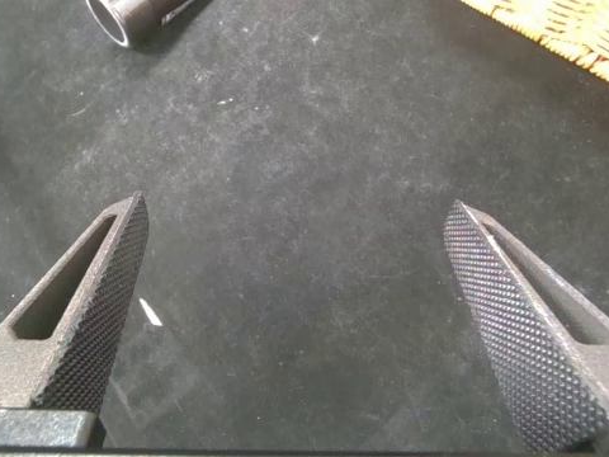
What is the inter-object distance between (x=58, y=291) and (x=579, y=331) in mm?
116

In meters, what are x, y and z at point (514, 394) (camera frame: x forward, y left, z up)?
(0.100, -0.049, -0.039)

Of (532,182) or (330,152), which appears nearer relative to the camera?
(532,182)

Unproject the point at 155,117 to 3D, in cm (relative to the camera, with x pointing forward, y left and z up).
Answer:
(29.2, 10.9, 8.1)

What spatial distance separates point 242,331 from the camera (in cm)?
23.8

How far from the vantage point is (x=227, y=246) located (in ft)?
0.834

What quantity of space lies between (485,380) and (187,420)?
16.2 cm

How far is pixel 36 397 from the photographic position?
0.066 m

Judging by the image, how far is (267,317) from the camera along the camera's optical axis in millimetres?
238

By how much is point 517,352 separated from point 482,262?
2.6 centimetres

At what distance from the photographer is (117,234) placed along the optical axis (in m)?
0.107

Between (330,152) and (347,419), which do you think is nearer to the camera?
(347,419)

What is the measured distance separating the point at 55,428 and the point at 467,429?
19.7 centimetres

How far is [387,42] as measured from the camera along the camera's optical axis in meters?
0.273

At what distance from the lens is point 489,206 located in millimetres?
232

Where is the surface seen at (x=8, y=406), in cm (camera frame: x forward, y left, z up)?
(6.4, 4.9, -3.0)

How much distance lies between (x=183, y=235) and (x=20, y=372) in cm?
19.5

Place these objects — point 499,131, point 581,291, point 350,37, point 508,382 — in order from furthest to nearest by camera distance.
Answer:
point 350,37, point 499,131, point 581,291, point 508,382

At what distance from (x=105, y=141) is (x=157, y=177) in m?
0.059

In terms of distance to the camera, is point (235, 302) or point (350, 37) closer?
point (235, 302)

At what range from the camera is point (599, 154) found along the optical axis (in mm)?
229

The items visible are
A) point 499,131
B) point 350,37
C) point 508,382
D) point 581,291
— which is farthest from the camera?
point 350,37

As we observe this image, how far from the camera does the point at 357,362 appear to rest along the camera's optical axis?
0.222 meters
